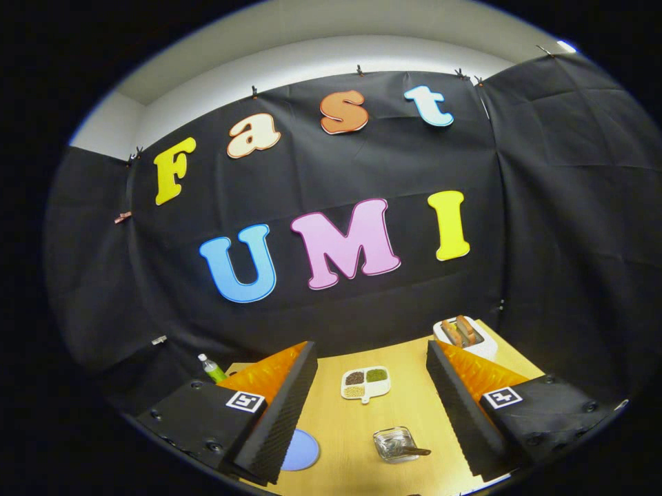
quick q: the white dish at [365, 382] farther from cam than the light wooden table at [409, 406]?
Yep
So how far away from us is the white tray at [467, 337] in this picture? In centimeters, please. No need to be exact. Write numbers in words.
Forty-two centimetres
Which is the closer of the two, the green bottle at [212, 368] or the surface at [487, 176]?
The green bottle at [212, 368]
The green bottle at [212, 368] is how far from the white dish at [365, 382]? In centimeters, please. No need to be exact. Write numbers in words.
Fifty-five centimetres
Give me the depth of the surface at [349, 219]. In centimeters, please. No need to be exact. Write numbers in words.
Eighty centimetres
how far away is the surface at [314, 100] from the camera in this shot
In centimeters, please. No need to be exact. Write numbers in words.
Seventy-seven centimetres
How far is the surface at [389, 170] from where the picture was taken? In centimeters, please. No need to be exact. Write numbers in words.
Seventy-eight centimetres
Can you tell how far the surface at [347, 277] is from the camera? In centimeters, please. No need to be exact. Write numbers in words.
Eighty-two centimetres
